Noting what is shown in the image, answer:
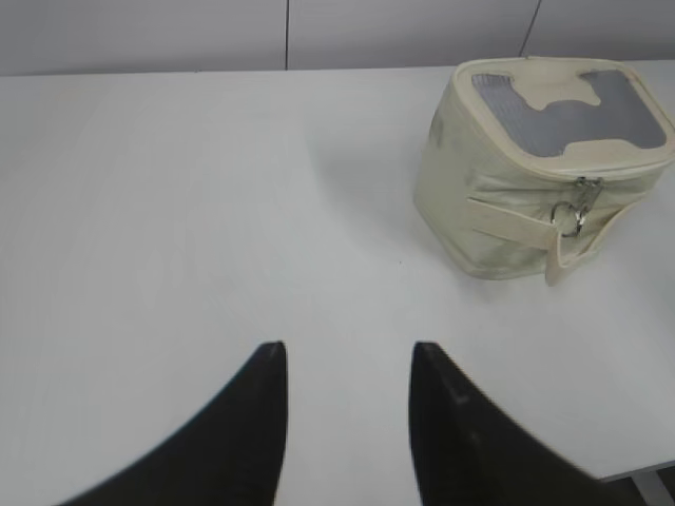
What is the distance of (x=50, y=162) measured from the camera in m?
0.528

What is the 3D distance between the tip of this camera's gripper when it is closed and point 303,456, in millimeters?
255

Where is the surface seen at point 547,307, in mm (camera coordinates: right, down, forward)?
(182, 62, 451)

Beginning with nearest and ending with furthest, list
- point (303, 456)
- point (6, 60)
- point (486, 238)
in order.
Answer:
1. point (303, 456)
2. point (486, 238)
3. point (6, 60)

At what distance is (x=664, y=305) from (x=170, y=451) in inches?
19.61

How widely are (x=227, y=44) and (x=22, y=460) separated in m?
0.534

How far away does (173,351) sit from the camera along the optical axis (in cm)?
39.2

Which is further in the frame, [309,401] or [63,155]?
[63,155]

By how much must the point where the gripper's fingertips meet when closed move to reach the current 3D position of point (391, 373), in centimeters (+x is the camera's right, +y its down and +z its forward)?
(3.9, 7.3, 27.4)

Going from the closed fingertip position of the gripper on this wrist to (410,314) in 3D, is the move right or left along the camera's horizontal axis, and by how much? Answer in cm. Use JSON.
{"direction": "right", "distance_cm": 5.9}

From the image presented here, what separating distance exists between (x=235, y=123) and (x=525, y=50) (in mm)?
497

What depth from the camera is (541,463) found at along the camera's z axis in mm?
72

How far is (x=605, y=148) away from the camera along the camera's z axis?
0.399 meters

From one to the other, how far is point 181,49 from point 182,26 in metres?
0.029

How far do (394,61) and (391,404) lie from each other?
55.7 cm

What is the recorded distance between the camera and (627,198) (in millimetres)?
427

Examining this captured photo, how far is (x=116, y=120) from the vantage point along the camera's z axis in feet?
1.922

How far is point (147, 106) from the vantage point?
2.002 feet

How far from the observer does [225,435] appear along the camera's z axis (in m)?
0.079

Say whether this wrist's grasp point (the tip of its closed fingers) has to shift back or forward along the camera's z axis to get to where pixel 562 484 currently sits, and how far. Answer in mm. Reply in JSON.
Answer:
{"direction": "back", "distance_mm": 53}

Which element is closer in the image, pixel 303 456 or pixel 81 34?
pixel 303 456

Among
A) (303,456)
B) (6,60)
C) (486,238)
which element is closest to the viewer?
(303,456)

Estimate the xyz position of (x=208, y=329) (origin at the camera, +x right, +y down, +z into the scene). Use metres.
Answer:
(-0.101, 0.073, 0.408)

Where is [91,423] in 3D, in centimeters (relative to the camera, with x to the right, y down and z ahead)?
(-16.5, 12.6, 35.1)

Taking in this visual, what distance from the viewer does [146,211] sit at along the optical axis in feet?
1.613

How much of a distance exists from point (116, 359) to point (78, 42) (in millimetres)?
436
